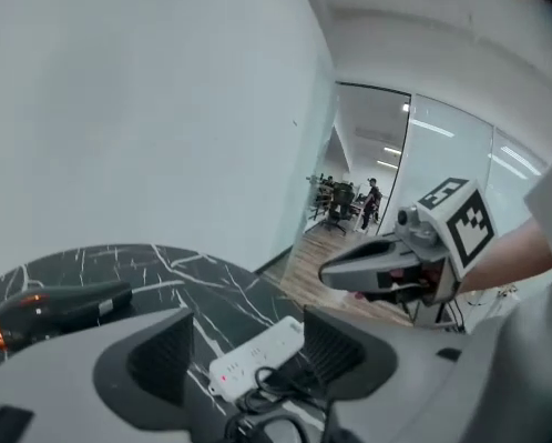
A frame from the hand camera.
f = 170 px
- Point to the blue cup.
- can't see any blue cup
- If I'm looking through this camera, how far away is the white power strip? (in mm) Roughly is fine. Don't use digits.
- two hundred two millimetres
